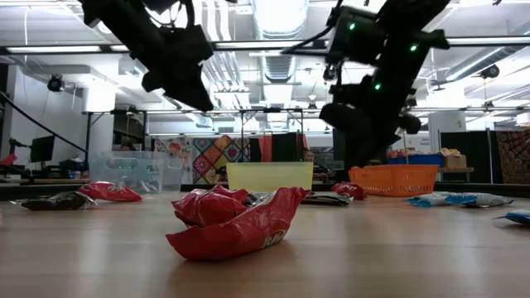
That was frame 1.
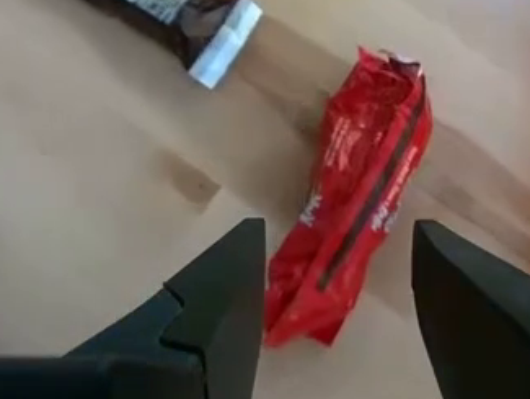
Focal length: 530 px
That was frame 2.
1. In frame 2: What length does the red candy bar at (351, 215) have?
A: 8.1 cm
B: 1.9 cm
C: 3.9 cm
A: 8.1 cm
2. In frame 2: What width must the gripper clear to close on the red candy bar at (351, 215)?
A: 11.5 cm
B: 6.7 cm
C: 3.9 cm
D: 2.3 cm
D: 2.3 cm
